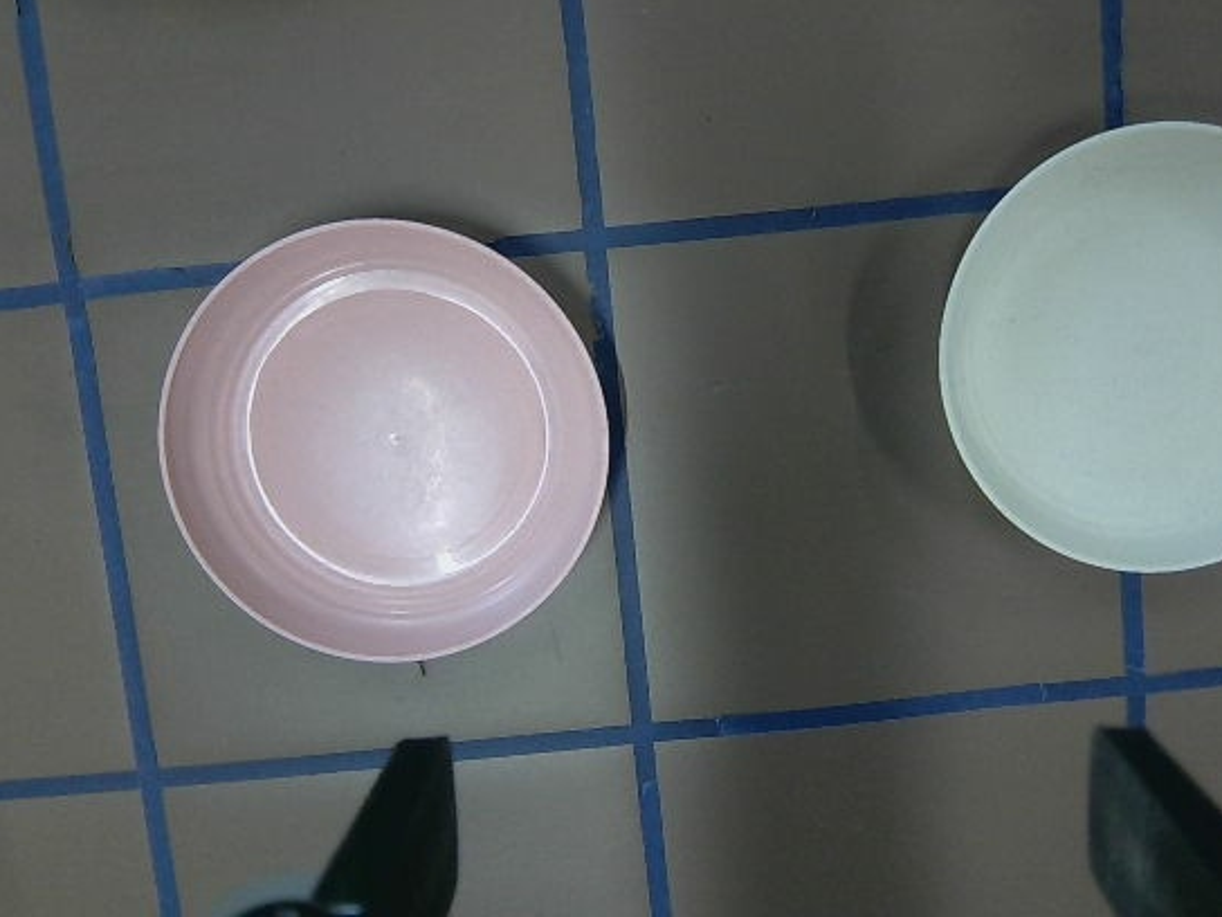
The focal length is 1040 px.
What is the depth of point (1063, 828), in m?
0.520
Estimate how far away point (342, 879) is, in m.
0.113
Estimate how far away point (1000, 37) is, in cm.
47.3
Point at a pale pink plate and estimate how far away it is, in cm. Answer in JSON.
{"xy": [387, 423], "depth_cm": 49.0}
